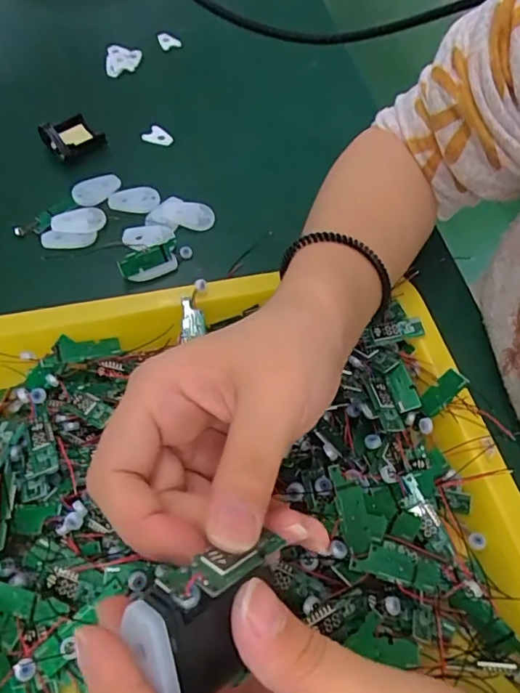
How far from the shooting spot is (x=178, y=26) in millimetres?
507

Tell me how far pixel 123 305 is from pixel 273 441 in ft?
0.546

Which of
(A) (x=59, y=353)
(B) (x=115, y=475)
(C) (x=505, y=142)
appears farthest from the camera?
(A) (x=59, y=353)

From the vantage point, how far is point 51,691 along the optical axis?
220mm

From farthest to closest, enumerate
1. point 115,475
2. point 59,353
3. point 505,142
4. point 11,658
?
point 59,353
point 505,142
point 11,658
point 115,475

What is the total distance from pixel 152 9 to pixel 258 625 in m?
0.604

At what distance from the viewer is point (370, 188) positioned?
12.35 inches

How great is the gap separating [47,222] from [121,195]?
0.055 meters

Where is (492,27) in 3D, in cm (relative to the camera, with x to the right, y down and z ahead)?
(10.7, -14.7, 24.5)

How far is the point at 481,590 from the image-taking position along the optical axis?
0.238 m

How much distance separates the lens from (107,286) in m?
0.351

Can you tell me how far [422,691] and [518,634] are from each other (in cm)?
12.7

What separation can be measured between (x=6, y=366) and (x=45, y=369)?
29mm

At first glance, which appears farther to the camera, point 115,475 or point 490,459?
point 490,459

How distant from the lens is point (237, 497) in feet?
0.507

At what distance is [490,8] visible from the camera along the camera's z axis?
247mm

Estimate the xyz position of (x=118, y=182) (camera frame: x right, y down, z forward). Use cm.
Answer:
(-10.4, -12.0, 39.1)

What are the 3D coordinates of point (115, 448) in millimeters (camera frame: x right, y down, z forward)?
(-44, 31, 164)

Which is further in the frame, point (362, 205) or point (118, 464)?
point (362, 205)

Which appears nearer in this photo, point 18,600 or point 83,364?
point 18,600

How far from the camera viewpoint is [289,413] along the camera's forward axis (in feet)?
0.561

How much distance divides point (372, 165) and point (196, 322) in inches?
5.48

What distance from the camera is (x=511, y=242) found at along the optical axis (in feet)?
1.020
